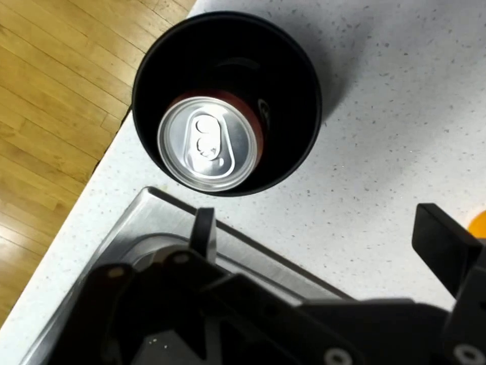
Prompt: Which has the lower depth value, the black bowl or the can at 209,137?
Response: can

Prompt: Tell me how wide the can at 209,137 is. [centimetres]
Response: 5.8

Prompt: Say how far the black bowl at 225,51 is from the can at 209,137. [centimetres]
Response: 9.2

